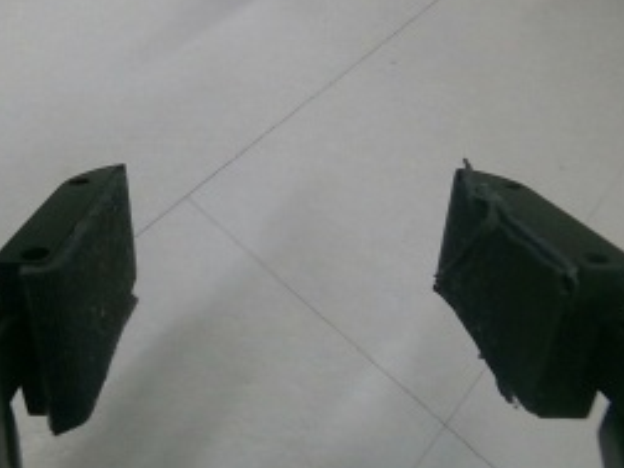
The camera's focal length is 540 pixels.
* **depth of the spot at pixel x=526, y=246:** 0.083 m.
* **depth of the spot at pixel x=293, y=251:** 0.146 m.
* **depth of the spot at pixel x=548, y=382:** 0.081 m.
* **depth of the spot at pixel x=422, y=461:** 0.125 m.
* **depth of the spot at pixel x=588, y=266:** 0.074 m.
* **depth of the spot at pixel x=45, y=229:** 0.078 m.
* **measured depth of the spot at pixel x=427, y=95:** 0.187 m.
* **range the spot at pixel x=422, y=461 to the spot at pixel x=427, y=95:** 0.117 m.
